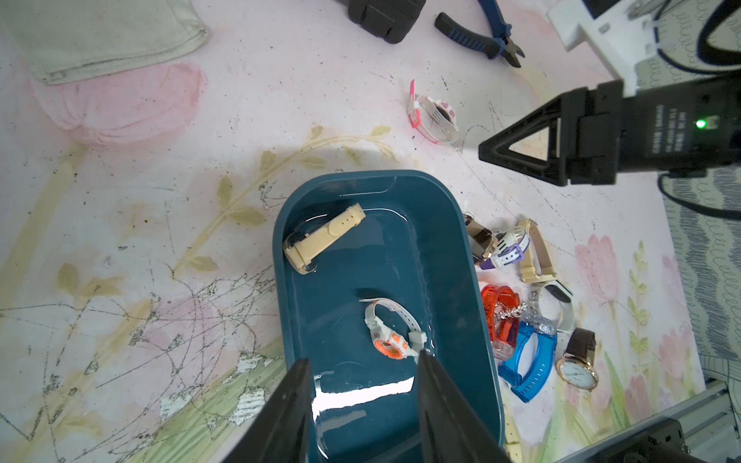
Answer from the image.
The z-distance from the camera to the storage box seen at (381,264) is 26.3 centimeters.
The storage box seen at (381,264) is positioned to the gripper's right.
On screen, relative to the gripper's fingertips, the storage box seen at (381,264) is higher.
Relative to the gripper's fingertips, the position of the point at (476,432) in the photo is lower.
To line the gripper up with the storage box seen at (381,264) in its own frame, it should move 1.7 centimeters right and 6.4 centimeters down.
